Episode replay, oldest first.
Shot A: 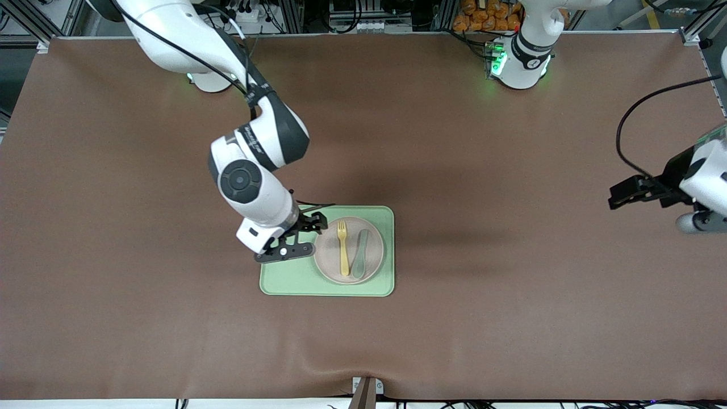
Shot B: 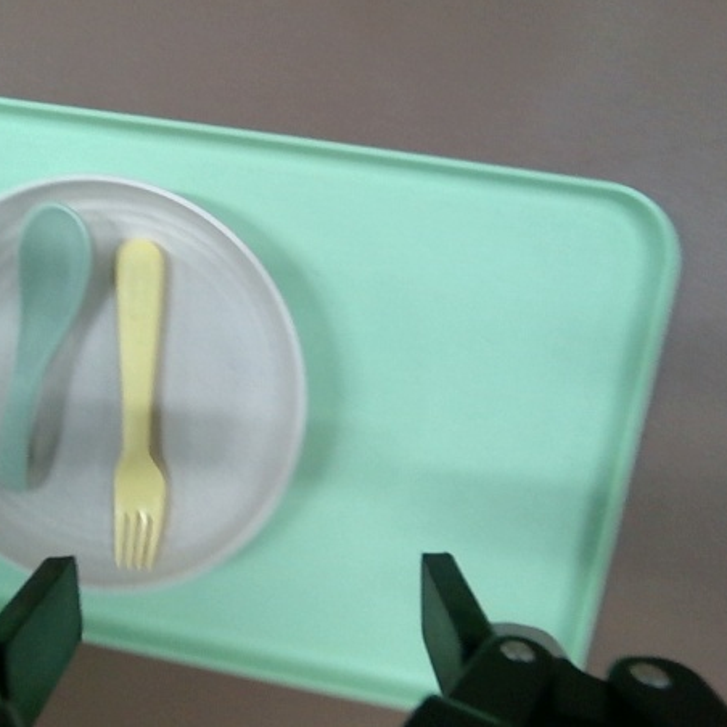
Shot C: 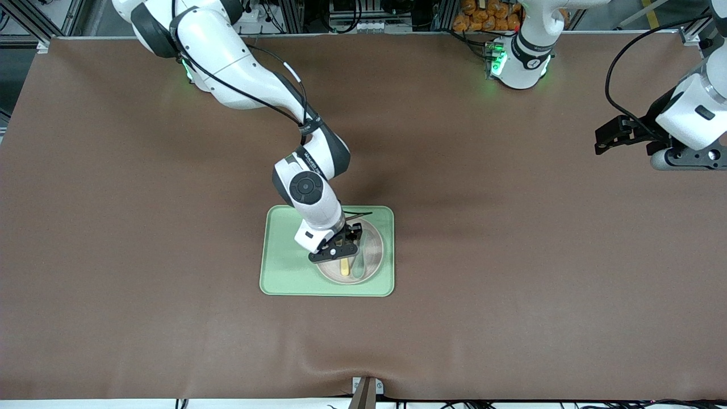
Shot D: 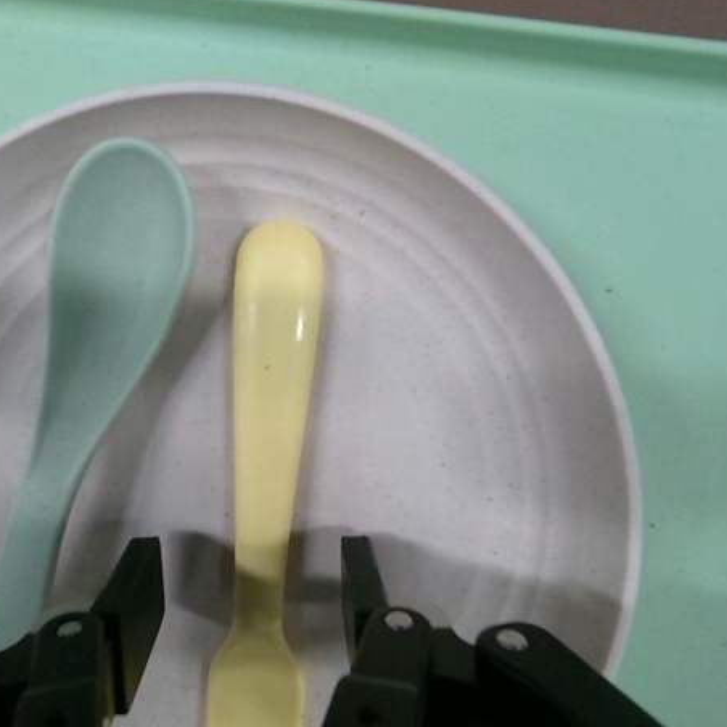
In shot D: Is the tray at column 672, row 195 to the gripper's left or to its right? right
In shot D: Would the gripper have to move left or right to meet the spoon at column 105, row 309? left
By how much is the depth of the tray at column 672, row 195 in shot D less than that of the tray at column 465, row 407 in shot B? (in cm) 14cm
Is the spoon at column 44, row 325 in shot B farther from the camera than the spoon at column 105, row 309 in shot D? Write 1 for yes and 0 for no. 1
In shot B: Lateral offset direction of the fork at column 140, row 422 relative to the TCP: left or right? left
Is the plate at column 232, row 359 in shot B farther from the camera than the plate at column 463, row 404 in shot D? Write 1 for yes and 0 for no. 1
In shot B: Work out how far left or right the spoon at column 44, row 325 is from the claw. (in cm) 11cm left
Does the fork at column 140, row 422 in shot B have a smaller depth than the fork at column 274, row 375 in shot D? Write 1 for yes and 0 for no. 0
